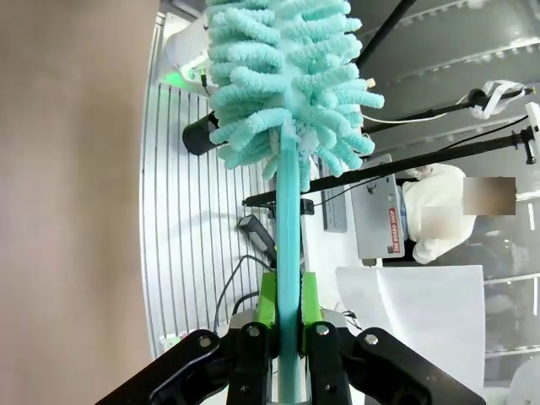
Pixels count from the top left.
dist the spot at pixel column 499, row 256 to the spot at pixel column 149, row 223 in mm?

2362 millimeters

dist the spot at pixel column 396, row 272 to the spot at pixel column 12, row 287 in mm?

702 millimeters

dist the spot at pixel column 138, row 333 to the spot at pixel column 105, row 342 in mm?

58 millimeters

